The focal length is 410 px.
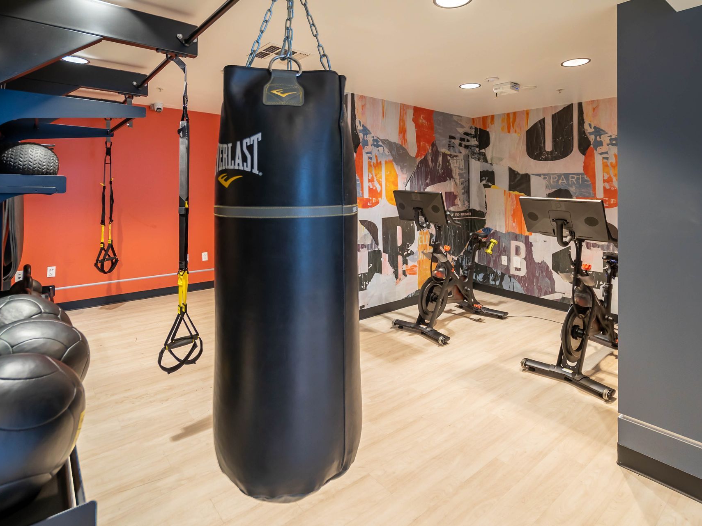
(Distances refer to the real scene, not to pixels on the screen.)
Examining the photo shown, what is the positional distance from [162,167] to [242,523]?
4871 mm

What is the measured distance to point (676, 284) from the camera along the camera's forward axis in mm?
1971

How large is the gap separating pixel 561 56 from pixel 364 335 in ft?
9.54

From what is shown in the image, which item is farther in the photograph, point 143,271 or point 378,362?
point 143,271

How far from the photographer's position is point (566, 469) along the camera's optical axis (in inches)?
86.4

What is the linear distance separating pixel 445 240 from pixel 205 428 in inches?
161

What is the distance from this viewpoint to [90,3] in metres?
1.71

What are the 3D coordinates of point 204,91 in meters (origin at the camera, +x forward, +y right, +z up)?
(4.34, -1.54, 1.81)

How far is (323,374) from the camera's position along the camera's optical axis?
36.9 inches

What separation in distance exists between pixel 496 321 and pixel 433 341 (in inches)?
41.9

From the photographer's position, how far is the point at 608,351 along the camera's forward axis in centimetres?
385

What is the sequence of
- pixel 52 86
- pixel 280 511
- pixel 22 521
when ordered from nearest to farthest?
pixel 22 521, pixel 280 511, pixel 52 86

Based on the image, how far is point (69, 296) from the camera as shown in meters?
4.92

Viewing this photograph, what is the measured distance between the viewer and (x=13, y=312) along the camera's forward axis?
1161 millimetres

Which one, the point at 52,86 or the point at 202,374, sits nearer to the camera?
the point at 52,86

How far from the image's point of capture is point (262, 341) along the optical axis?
2.99 feet

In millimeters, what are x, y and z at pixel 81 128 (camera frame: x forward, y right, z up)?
(2476, -1632, 814)

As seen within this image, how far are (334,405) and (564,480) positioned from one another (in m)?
1.78

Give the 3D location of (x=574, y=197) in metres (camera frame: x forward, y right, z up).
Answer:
(4.93, 2.63, 0.78)

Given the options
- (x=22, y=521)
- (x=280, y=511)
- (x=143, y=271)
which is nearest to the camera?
(x=22, y=521)

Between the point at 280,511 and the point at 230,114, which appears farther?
the point at 280,511

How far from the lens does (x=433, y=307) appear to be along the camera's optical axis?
173 inches

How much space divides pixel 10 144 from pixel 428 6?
2076 mm
